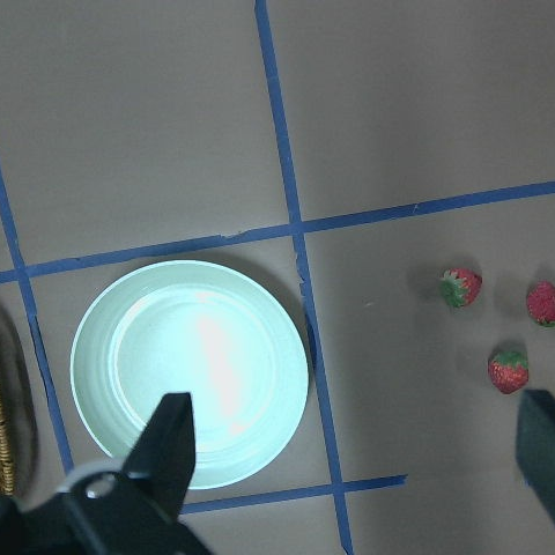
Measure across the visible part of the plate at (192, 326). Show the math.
True span ~ 19.7 cm
Edges: (80, 326), (301, 415)
Apparent span = sqrt((301 - 80)**2 + (415 - 326)**2) = 238 px
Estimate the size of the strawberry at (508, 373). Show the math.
True span ~ 3.4 cm
Edges: (508, 352), (508, 393)
Apparent span = 393 - 352 = 41 px
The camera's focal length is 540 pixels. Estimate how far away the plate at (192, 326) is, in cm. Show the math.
Distance from the camera = focal length * true span / apparent span = 540 * 19.7 / 238 = 44.7 cm
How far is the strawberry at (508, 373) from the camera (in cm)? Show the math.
Distance from the camera = focal length * true span / apparent span = 540 * 3.4 / 41 = 44.8 cm
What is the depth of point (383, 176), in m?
0.439
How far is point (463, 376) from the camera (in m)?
0.469
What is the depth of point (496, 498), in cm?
49.0
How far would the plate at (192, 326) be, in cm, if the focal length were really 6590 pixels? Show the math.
Distance from the camera = focal length * true span / apparent span = 6590 * 19.7 / 238 = 545.5 cm
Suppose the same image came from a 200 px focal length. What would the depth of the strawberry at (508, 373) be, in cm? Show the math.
Distance from the camera = focal length * true span / apparent span = 200 * 3.4 / 41 = 16.6 cm
